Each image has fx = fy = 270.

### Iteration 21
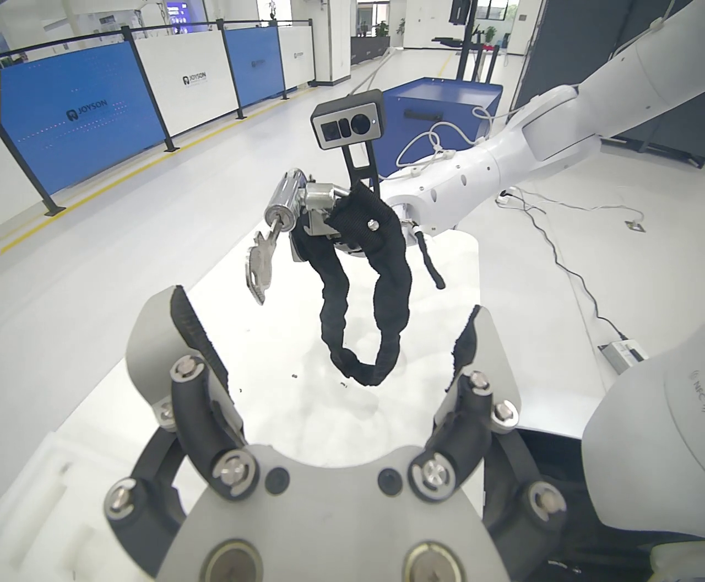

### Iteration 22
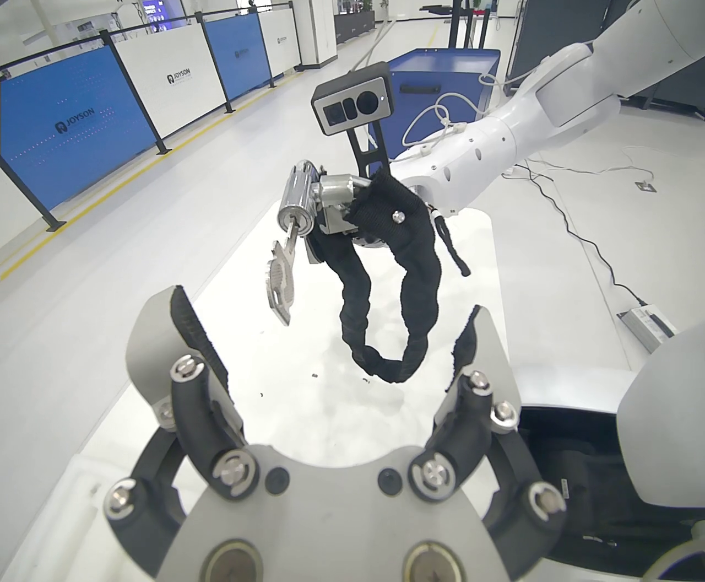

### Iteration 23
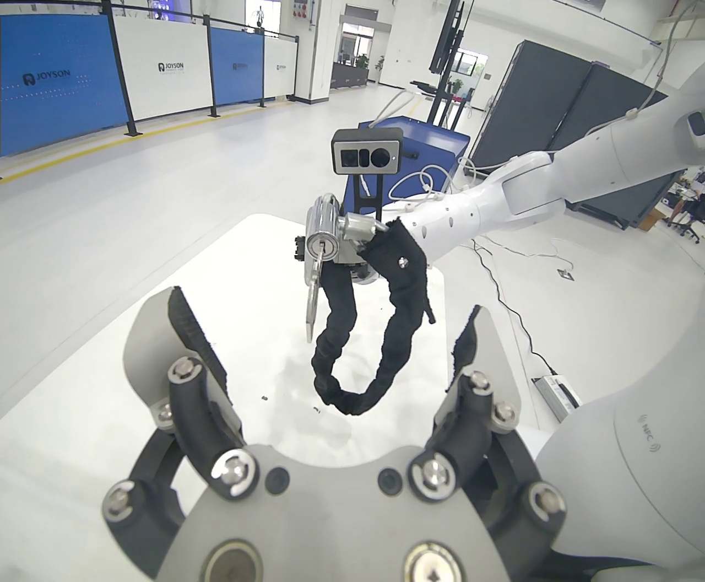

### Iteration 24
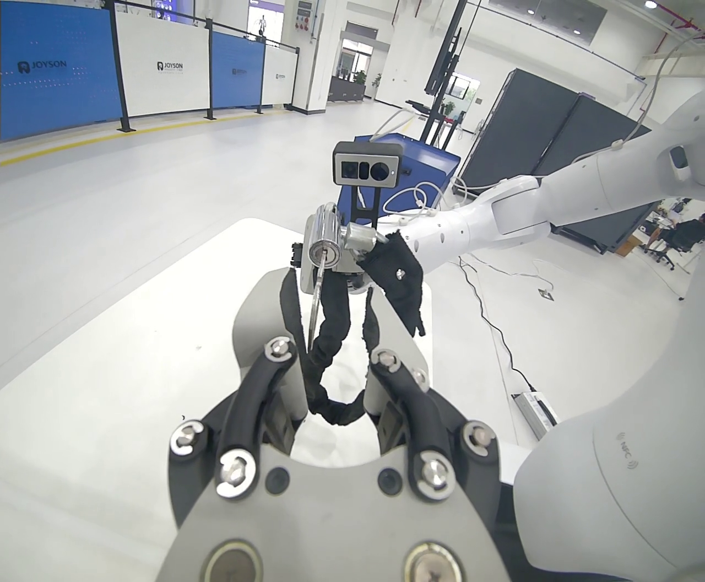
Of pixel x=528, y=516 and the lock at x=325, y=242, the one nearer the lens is the lock at x=325, y=242.
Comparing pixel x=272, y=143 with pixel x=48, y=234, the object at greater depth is pixel x=272, y=143.
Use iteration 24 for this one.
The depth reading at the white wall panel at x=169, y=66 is 284.7 centimetres.
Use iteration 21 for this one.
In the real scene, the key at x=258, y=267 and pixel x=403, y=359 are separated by 37.5 centimetres, point to point.
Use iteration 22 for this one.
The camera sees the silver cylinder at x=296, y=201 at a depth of 12.7 centimetres.
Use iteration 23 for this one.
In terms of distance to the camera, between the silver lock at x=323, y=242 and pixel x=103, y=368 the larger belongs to pixel x=103, y=368.
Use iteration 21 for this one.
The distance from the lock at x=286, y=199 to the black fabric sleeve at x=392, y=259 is 7.8 centimetres.
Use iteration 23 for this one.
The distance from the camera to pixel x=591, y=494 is 27.3 centimetres.
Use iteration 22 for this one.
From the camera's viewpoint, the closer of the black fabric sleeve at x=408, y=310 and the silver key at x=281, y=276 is the silver key.
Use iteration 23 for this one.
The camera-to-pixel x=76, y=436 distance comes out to 31.0 centimetres.
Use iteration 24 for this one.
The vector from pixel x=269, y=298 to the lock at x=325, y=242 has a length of 5.3 centimetres.
